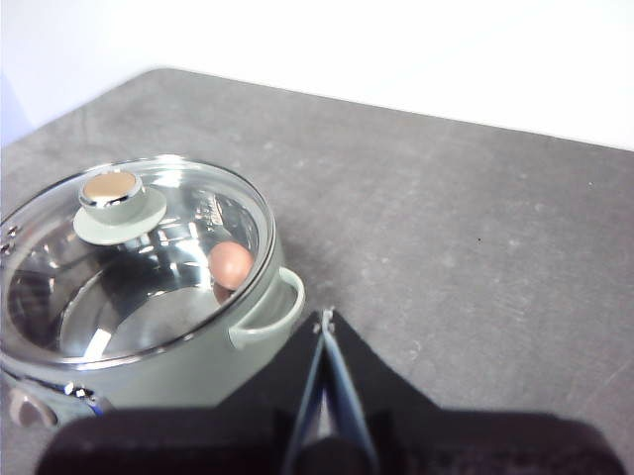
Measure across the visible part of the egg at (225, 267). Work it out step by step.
Physical span ≈ 4.4 cm
Endpoints: (216, 282), (241, 246)
Apparent span = sqrt((241 - 216)^2 + (282 - 246)^2) = 44 px
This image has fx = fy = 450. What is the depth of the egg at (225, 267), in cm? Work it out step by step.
Depth = focal length * physical span / apparent span = 450 * 4.4 / 44 = 45.0 cm
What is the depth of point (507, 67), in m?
0.691
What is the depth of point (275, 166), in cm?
69.6
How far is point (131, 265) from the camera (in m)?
0.456
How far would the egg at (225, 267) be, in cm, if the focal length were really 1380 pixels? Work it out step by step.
Depth = focal length * physical span / apparent span = 1380 * 4.4 / 44 = 138.0 cm
